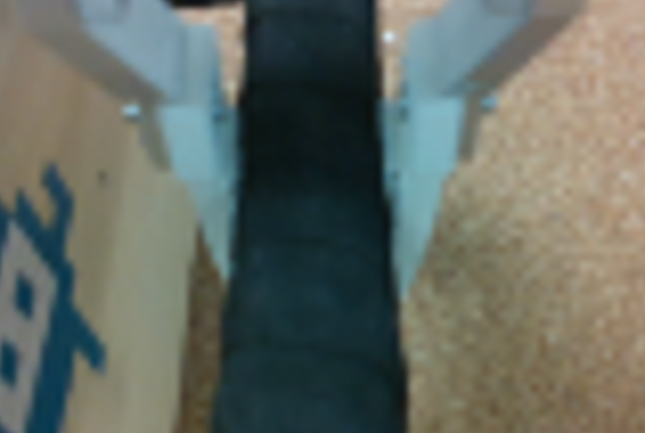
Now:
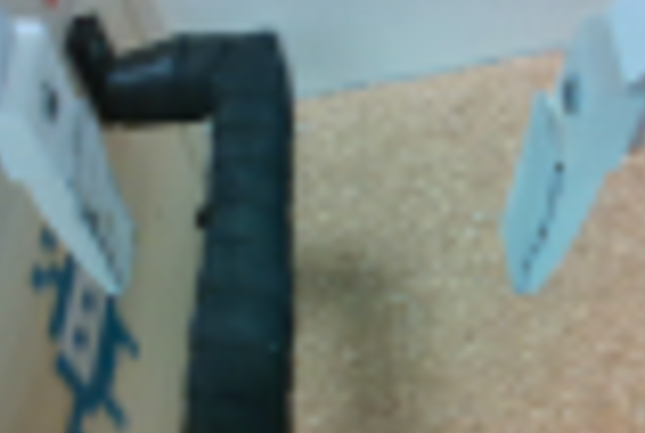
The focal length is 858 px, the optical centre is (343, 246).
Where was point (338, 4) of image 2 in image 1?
out of view
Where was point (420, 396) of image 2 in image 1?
out of view
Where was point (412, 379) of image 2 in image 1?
out of view
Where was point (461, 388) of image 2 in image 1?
out of view
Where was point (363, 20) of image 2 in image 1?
out of view
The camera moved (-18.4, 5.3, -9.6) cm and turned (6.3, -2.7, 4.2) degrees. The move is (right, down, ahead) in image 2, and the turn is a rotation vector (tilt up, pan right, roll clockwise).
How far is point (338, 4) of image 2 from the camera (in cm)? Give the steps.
Match in image 1: out of view, so can't triangulate
Depth by eye ≈ 52.8 cm
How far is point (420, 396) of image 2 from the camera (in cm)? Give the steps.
Match in image 1: out of view, so can't triangulate
Depth by eye ≈ 38.8 cm
